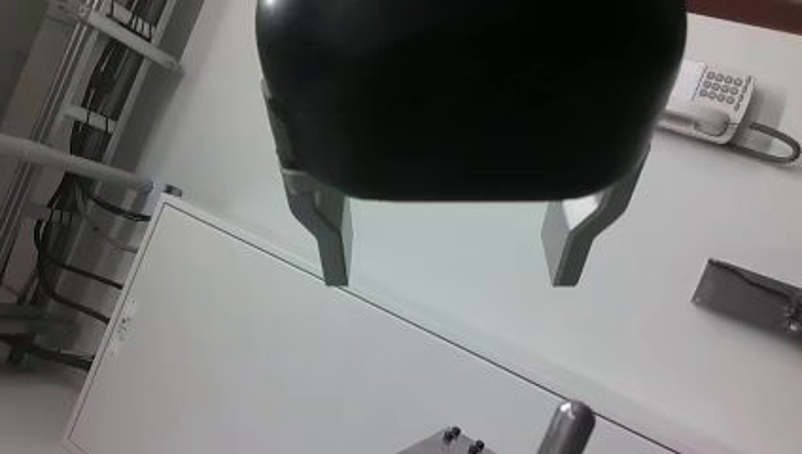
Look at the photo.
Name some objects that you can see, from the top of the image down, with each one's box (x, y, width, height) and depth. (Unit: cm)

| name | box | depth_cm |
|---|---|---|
| white metal pipe | [78, 6, 104, 66] | 156.6 |
| white telephone | [658, 59, 144, 106] | 127.5 |
| white metal pipe | [64, 104, 53, 28] | 169.2 |
| white metal pipe | [0, 134, 153, 59] | 141.0 |
| grey metal bracket | [25, 204, 56, 21] | 165.4 |
| black cable | [36, 261, 74, 62] | 173.1 |
| black cable | [0, 335, 93, 36] | 172.0 |

